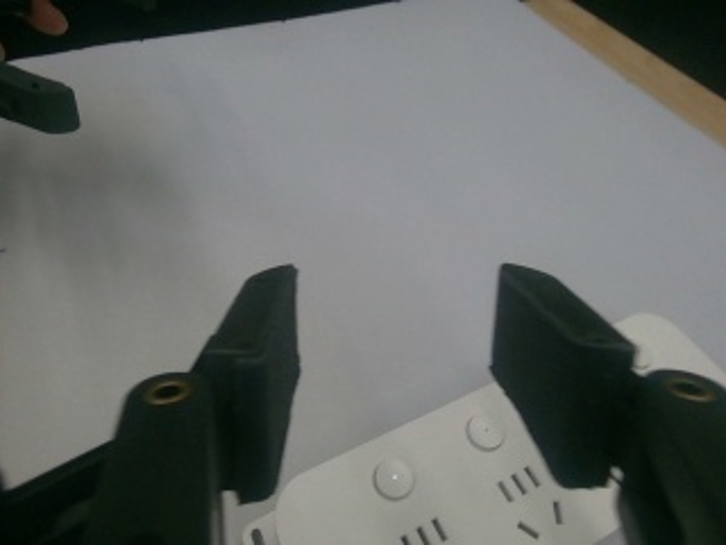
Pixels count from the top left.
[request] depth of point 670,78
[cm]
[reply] 46.6 cm
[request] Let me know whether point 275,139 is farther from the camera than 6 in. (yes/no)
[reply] yes
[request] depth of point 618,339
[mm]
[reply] 74 mm
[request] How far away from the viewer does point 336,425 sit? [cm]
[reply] 22.4 cm
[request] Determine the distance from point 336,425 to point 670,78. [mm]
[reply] 457 mm
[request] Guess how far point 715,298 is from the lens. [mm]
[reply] 294 mm
